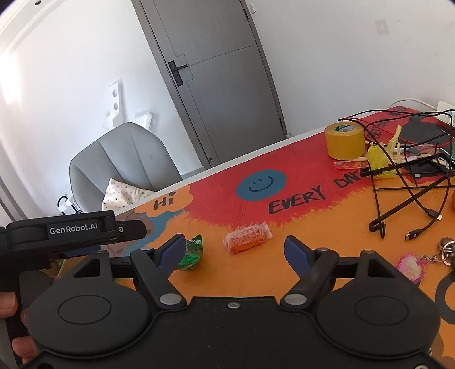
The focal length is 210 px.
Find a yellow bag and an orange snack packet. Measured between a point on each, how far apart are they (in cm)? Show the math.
Yellow bag: at (380, 159), depth ~ 28.4 cm
Orange snack packet: at (246, 238), depth ~ 27.2 cm
Offset across the image ~ 24.7 cm
Depth offset = 28.4 - 27.2 = 1.2 cm
Total distance = sqrt(offset across the image**2 + depth offset**2) = sqrt(24.7**2 + 1.2**2) = 24.7 cm
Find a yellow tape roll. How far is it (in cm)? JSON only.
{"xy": [345, 140], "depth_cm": 33.5}
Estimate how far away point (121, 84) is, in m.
1.48
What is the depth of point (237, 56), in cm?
154.8
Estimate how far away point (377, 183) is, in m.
0.28
